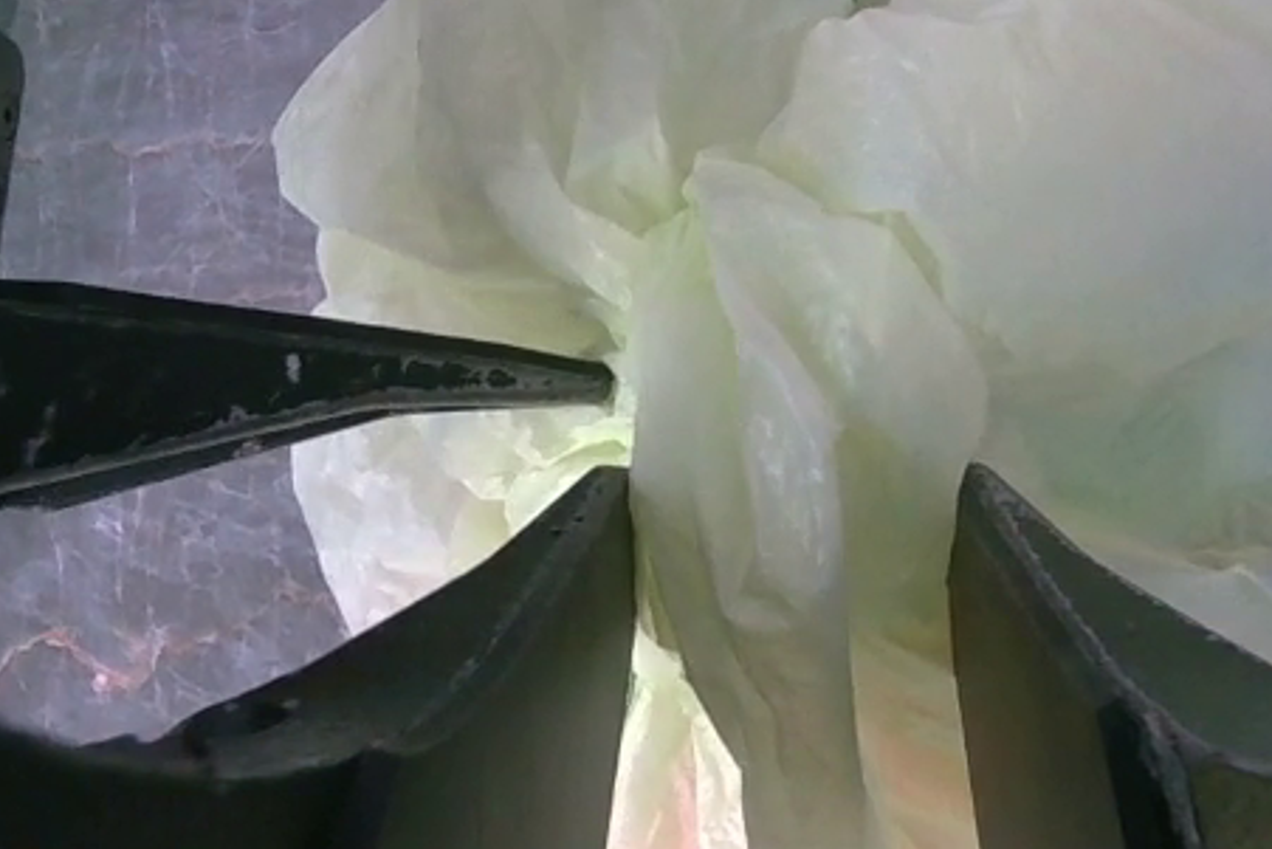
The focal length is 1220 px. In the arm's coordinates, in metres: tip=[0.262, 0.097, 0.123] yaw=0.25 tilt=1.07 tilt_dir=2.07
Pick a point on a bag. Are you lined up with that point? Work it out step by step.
Bag: at (796, 399)
Spot straight below the gripper: (791, 488)
Gap right in the image ≈ 0.013 m
Gap up in the image ≈ 0.008 m
Image right, in the arm's axes = (cos(yaw), sin(yaw)) = (cos(0.25), sin(0.25)) = (0.969, 0.247)
Image up, in the arm's axes = (-sin(yaw), cos(yaw)) = (-0.247, 0.969)
Move = gap right · image right + gap up · image up = 0.013 · (0.969, 0.247) + 0.008 · (-0.247, 0.969) = (0.011, 0.011) m
Target = tip + move = (0.262, 0.097) + (0.011, 0.011) = (0.273, 0.108) m
Distance to move = √(0.011² + 0.011²) = 0.016 m
Lined up (within 0.02 m)? 0.016 < 0.02, so yes
